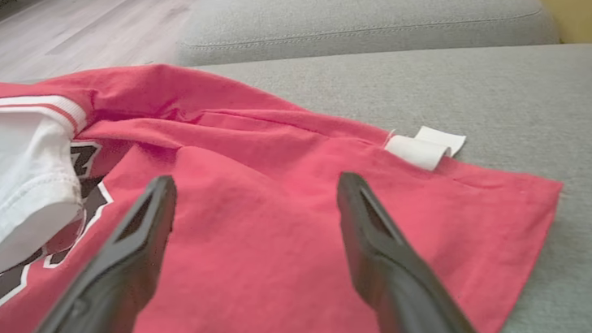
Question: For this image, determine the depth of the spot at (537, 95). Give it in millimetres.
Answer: Approximately 281 millimetres

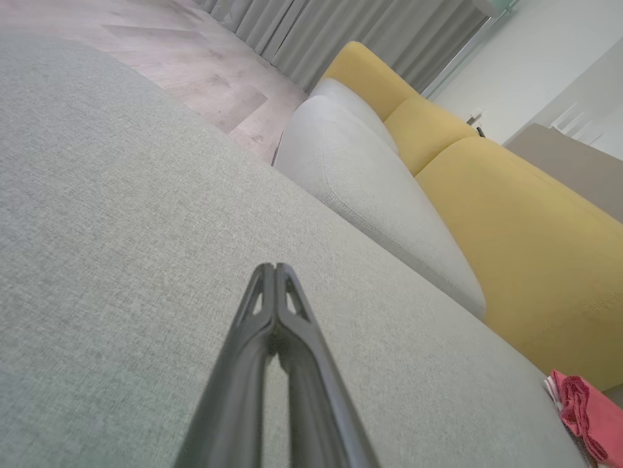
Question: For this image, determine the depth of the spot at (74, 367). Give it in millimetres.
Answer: Approximately 116 millimetres

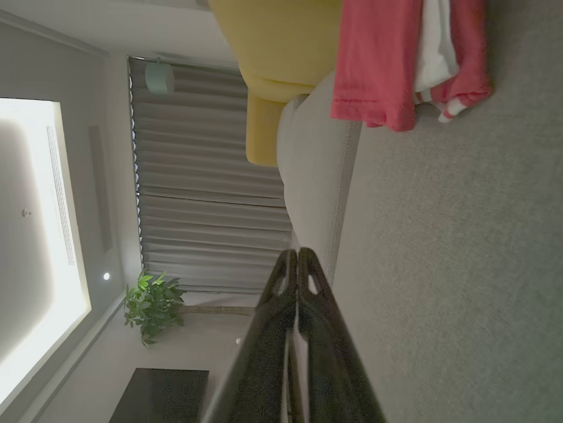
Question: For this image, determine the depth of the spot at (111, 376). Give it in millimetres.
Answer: Approximately 2676 millimetres

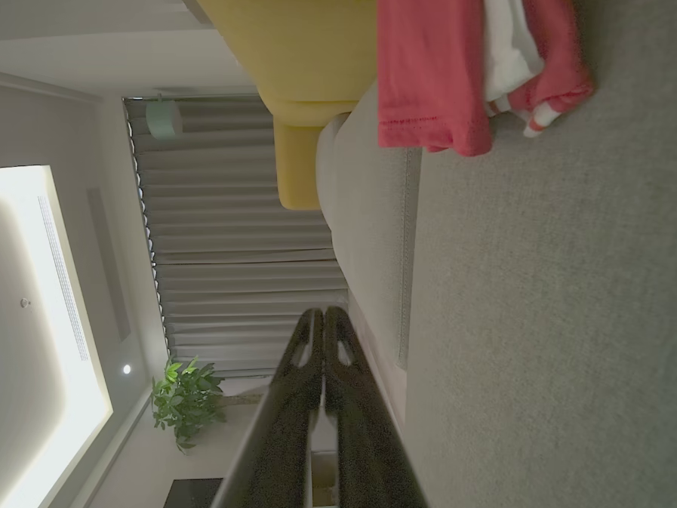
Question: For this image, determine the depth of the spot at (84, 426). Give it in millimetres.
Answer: Approximately 2897 millimetres

